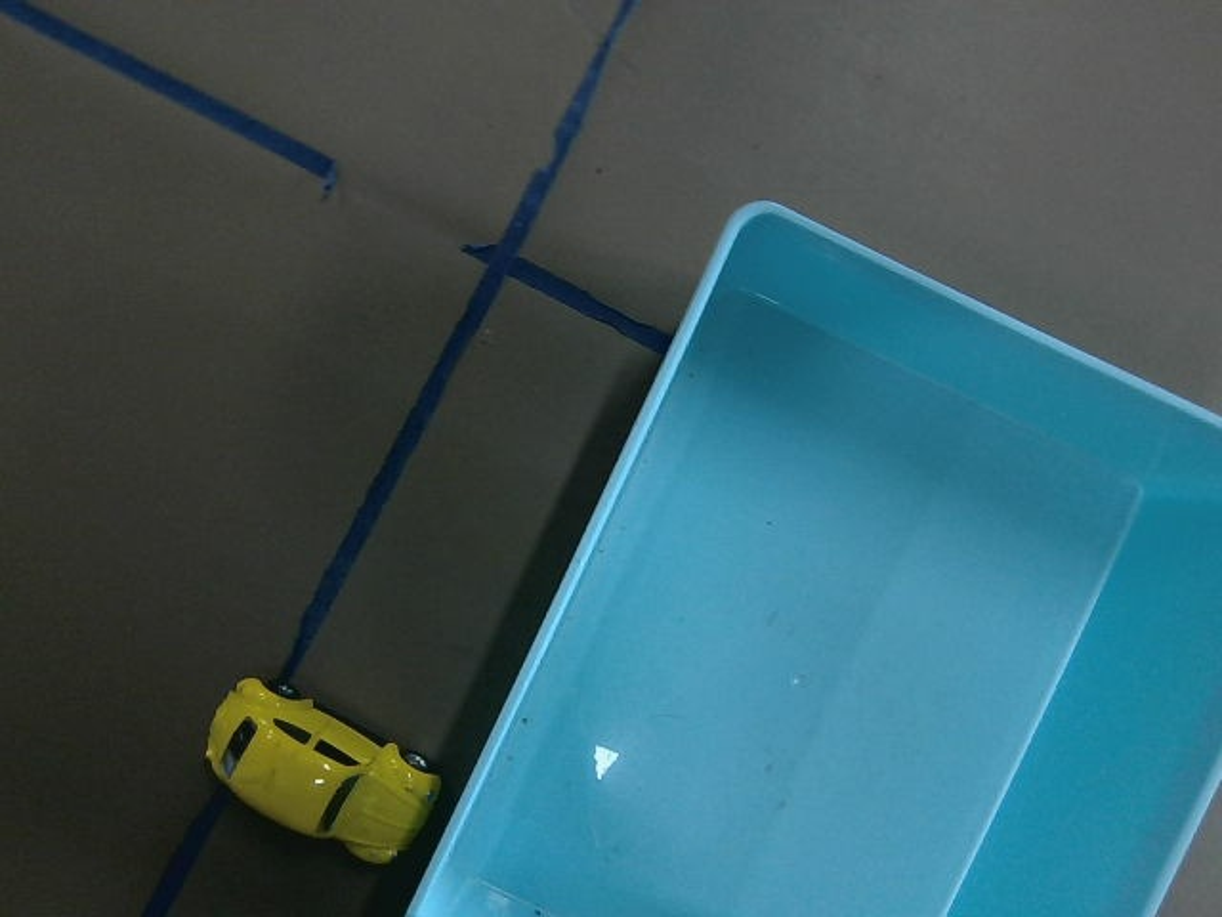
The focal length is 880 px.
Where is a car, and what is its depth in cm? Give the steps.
Position in the image: (302, 765)
Endpoints: (215, 717), (421, 827)
Span in the image = √((421 − 215)² + (827 − 717)²) = 234 px
Real span ≈ 10.3 cm
Depth = focal length × real span ÷ span in the image = 880 × 10.3 ÷ 234 = 38.7 cm
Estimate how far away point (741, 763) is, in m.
0.414
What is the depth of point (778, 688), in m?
0.414
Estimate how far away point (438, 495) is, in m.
0.414
